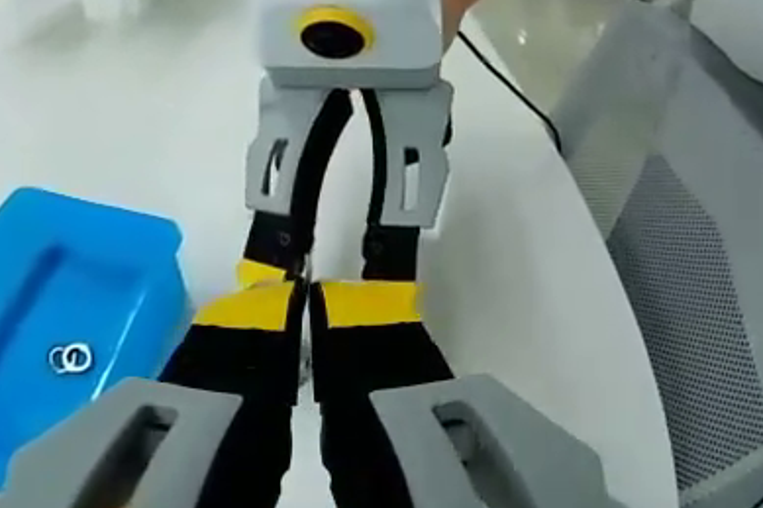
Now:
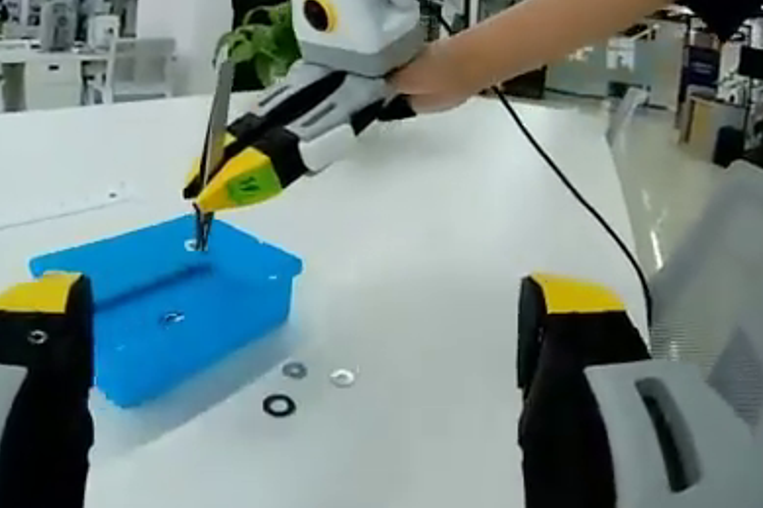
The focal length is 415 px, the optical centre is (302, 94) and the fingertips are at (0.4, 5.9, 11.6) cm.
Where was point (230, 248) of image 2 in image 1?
[77, 223]
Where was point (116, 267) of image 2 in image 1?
out of view
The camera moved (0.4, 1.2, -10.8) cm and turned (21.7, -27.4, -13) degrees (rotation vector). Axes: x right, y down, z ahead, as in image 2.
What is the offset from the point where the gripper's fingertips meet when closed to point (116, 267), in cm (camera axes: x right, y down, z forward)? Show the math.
Same point in image 1: out of view, so can't triangulate
Depth by eye ≈ 28.0 cm
Right of the camera ≈ -14.5 cm
Down from the camera ≈ 13.5 cm
From the fingertips = (right, down, depth) - fingertips = (-14.5, 13.5, 28.0) - (0.4, 5.9, 11.6) = (-14.9, 7.6, 16.4) cm
Between the fingers? no
